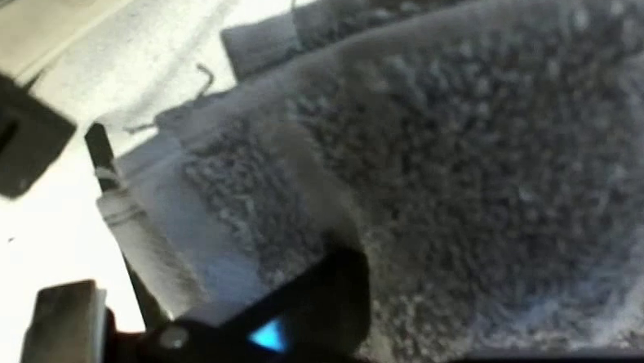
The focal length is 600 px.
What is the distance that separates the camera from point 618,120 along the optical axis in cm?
10.6

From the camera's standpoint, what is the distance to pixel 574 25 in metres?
0.098

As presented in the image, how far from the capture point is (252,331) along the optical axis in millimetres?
113

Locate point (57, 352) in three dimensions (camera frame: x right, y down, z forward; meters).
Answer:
(-0.039, 0.026, 0.097)

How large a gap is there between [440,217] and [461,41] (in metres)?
0.038

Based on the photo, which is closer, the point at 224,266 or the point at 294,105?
the point at 294,105

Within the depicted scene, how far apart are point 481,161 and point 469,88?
0.051ft

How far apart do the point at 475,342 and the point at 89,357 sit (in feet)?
0.273

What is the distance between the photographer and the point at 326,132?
0.118 meters

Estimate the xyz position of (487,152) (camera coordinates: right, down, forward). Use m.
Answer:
(0.032, -0.006, 0.112)

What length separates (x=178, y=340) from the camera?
100 mm

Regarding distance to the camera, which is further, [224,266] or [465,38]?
[224,266]

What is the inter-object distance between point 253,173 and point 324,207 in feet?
0.055

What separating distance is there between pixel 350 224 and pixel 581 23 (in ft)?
0.208

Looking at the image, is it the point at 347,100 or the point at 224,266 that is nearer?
the point at 347,100

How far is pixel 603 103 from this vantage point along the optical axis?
0.104 metres

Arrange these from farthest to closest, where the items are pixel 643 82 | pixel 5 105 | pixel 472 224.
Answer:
pixel 5 105, pixel 472 224, pixel 643 82

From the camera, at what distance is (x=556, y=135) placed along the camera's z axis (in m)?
0.109

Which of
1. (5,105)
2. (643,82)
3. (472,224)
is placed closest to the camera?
(643,82)

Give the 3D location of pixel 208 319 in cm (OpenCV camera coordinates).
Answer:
(-1.9, 2.4, 10.9)

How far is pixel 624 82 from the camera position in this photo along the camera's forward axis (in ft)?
0.332

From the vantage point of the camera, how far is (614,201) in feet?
0.380

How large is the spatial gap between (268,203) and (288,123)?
0.021 m
